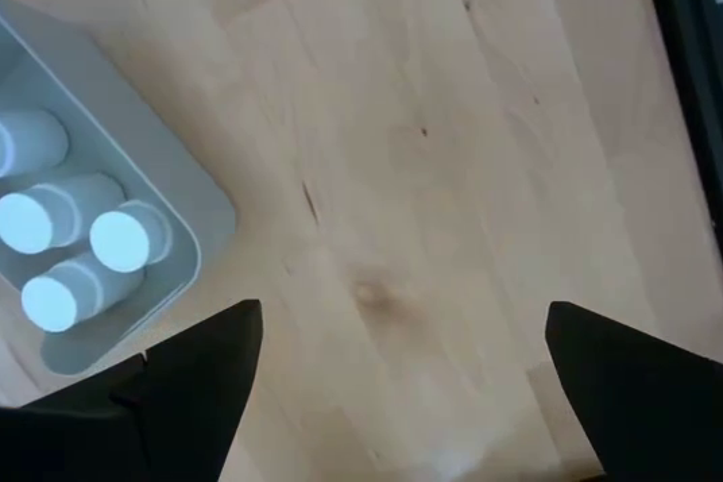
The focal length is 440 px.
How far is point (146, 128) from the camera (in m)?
0.260
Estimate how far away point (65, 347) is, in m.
0.271
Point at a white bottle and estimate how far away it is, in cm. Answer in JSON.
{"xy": [68, 295], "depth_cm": 25.7}
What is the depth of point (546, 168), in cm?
28.0
